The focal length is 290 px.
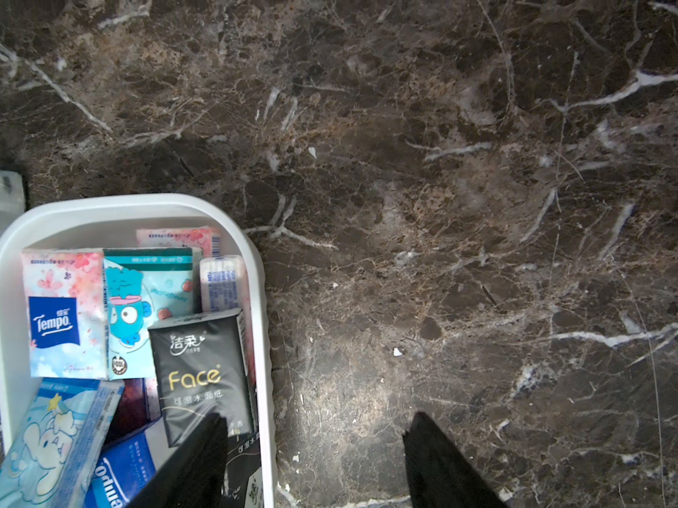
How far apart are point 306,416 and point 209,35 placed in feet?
0.941

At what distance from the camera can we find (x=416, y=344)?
0.744 ft

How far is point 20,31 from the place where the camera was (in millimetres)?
205

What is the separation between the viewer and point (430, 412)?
0.229 m

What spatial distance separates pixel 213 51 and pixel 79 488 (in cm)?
28.3

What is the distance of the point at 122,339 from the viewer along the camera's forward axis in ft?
0.515

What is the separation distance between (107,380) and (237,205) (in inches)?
5.39

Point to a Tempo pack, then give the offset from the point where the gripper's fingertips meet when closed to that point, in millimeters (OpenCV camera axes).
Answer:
(62, 312), offset (-156, -20, 60)

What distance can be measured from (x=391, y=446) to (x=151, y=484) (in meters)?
0.212

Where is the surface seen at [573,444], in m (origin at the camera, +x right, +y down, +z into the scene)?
(0.178, 0.137, 0.234)

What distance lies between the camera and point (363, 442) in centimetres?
22.8

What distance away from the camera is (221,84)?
0.213m

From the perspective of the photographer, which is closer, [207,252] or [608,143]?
[207,252]

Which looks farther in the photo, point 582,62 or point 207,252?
point 582,62

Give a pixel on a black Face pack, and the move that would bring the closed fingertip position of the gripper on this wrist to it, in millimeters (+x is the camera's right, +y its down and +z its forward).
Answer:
[200,374], offset (-65, 7, 49)

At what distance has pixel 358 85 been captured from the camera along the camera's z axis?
0.714 feet

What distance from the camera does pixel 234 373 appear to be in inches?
5.74

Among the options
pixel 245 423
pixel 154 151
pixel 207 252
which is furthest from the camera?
pixel 154 151

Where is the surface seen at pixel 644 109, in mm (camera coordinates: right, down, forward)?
(215, -95, 227)
